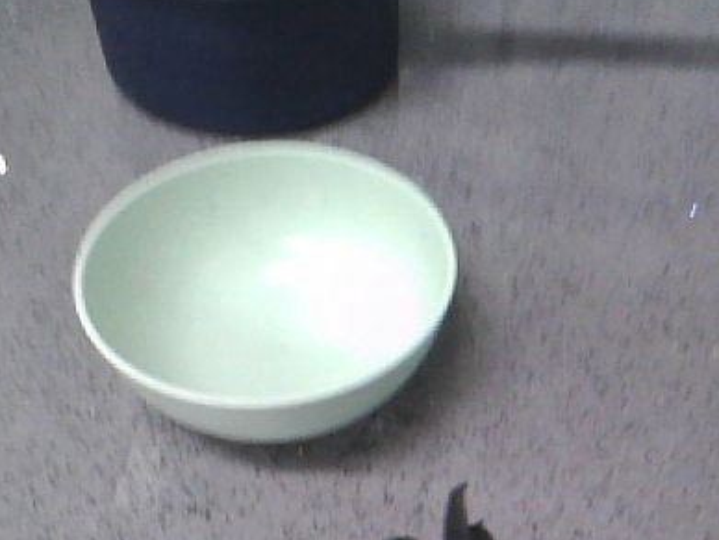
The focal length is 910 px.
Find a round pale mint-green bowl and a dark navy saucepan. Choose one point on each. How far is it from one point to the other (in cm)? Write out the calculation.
Round pale mint-green bowl: at (265, 284), depth: about 39.0 cm
Dark navy saucepan: at (232, 32), depth: about 40.9 cm
Offset in the image plane: about 11.5 cm
Depth offset = 40.9 - 39.0 = 1.9 cm
Total distance = sqrt(offset in the image plane^2 + depth offset^2) = sqrt(11.5^2 + 1.9^2) = 11.7 cm
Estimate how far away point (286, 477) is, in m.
0.336
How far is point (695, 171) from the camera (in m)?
0.459
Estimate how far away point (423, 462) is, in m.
0.342
